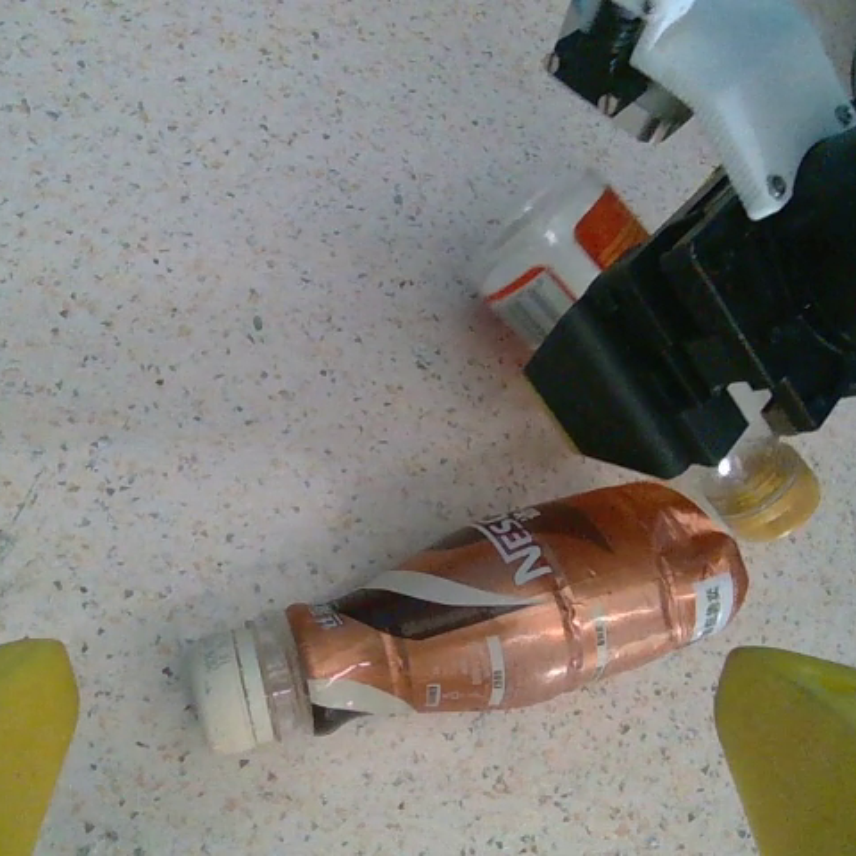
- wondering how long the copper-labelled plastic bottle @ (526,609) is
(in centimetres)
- Looks like 16.3cm.
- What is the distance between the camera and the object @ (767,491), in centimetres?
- Roughly 26.4cm from the viewpoint.
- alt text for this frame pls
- A bottle in a shiny copper wrapper lies on a pale speckled surface, with robot hardware and other items nearby.
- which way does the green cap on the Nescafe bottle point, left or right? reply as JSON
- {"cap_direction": "left", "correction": "the cap is off-white, not green"}
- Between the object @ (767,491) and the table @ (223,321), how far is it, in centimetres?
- It comes to 21.4cm.
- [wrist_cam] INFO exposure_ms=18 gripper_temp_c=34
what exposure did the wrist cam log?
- The wrist cam logged an exposure of 18 ms.
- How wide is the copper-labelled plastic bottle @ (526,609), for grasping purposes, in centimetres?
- Just about 4.9cm.
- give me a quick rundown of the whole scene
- A copper-wrapped Nescafe bottle with an off-white cap lies on its side on a pale speckled surface. Behind it, black and white mechanical hardware partly covers a white container with orange-red markings and a clear item with a yellowish end. Two yellow fingertips show at the lower left and right edges.
